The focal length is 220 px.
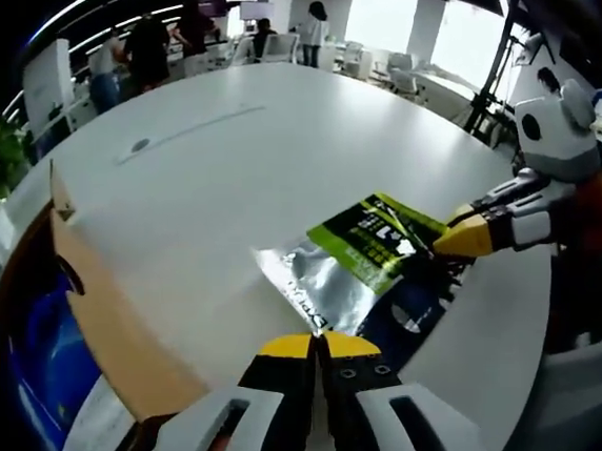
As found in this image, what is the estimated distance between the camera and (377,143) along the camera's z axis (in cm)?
30.8

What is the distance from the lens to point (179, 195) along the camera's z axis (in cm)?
21.5

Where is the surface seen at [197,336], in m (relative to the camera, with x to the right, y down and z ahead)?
(-0.072, 0.074, 0.127)

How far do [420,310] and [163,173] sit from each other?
12.06 inches

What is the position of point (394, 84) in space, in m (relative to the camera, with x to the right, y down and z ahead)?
(1.449, -2.323, 2.873)

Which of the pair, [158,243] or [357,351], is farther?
[158,243]

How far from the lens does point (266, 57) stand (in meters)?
2.162

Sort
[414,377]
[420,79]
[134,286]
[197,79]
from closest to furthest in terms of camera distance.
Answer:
[414,377] → [134,286] → [197,79] → [420,79]

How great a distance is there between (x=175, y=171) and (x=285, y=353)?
249 mm

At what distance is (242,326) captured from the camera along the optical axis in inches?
5.32

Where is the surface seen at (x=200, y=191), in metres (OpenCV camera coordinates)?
(-0.107, -0.036, 0.219)

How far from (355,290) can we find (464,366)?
0.114 m

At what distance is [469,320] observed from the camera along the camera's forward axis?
0.135 m

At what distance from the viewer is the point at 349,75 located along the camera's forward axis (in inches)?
144.69

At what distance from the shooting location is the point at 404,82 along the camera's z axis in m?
2.662

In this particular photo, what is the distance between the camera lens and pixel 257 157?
26.2 centimetres

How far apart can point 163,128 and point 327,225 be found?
1.211ft

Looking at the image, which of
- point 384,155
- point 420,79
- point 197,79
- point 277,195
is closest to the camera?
point 277,195

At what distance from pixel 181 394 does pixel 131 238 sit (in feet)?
0.501

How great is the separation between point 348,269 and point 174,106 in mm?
533

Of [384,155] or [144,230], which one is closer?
[144,230]

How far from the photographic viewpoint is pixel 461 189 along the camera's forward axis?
0.830ft

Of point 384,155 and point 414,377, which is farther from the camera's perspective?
point 384,155
